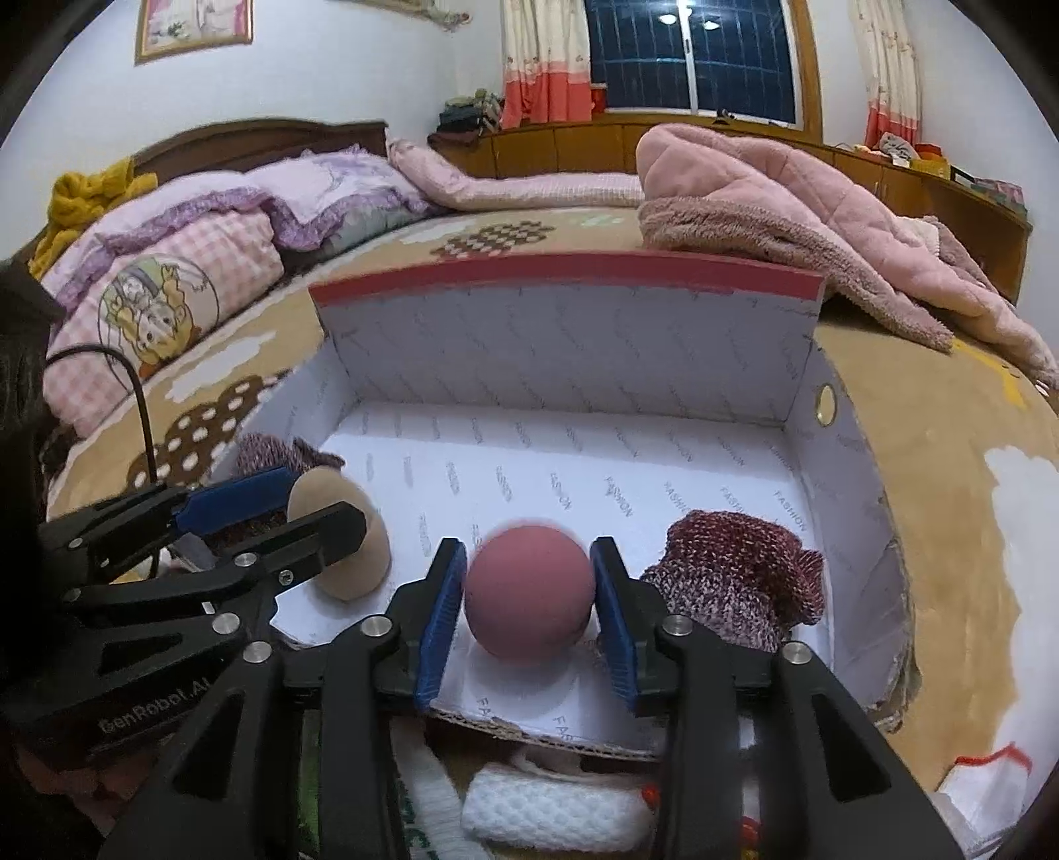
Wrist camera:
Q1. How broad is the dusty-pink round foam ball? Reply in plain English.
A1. About 3.4 cm.

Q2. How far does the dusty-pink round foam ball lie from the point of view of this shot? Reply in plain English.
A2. Close to 9.3 cm.

